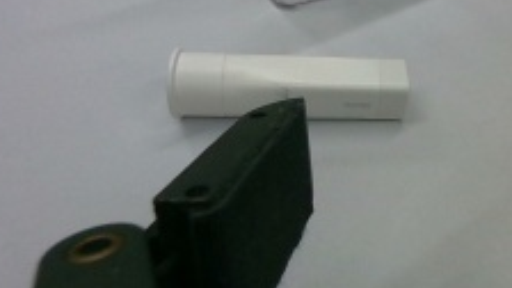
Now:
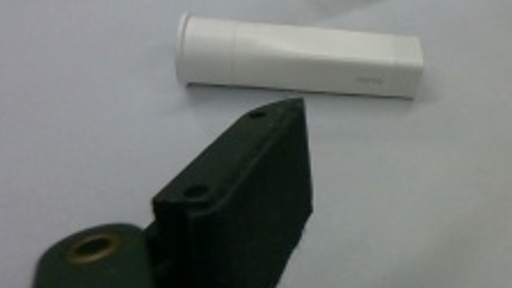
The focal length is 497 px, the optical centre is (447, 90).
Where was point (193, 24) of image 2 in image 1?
[183, 59]
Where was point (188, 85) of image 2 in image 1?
[182, 118]
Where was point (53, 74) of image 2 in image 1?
[53, 112]
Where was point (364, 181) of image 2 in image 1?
[353, 205]
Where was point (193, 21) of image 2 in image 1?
[183, 56]
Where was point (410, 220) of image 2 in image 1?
[398, 242]
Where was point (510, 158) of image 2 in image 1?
[499, 175]
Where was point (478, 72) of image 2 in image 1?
[467, 88]
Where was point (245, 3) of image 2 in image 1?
[238, 31]
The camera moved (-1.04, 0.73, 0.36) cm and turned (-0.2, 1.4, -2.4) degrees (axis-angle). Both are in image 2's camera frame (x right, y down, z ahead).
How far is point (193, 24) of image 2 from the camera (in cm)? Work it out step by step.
Same point in image 1: (183, 59)
Lens distortion: small
Corrected for the turn = (183, 59) rotated by (0.2, -1.4, 2.4) degrees = (169, 45)
Shift in x = 169 - 193 = -24 px
Pixels from centre = 169 - 447 = -278 px
Depth = (focal length × move right - pixels from centre × move ahead) / shift = (497 × (-1.04) - (-278) × 0.36) / (-24) = (-516.88 - (-100.08)) / (-24) = -416.8 / (-24) = 17.4 cm
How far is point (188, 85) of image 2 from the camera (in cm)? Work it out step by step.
Same point in image 1: (182, 118)
Lens distortion: small
Corrected for the turn = (182, 118) rotated by (0.2, -1.4, 2.4) degrees = (165, 105)
Shift in x = 165 - 188 = -23 px
Pixels from centre = 165 - 447 = -282 px
Depth = (focal length × move right - pixels from centre × move ahead) / shift = (497 × (-1.04) - (-282) × 0.36) / (-23) = (-516.88 - (-101.52)) / (-23) = -415.36 / (-23) = 18.1 cm
